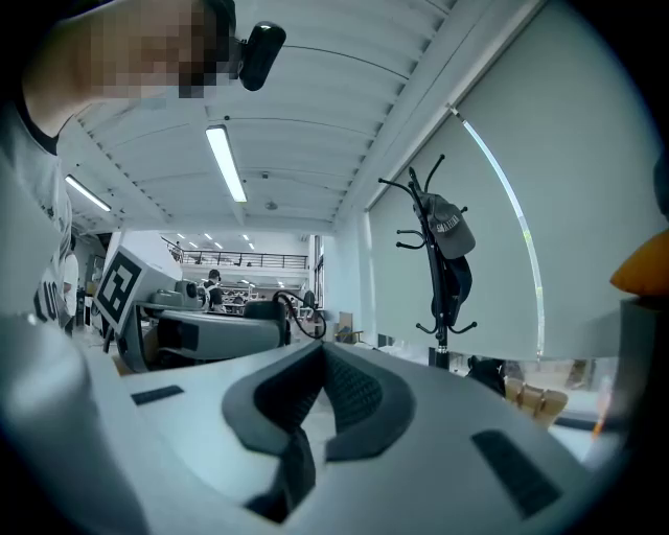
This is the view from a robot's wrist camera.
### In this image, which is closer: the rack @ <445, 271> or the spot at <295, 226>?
The closer one is the rack @ <445, 271>.

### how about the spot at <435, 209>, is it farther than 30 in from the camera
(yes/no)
no

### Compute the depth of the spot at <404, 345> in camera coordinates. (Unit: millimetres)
About 1527 mm from the camera.

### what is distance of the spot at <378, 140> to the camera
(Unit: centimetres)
Depth: 145.0 cm.

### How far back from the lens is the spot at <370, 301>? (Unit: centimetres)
Somewhere near 202.8 cm.

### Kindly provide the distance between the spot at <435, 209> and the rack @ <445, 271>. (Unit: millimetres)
It's about 228 mm.

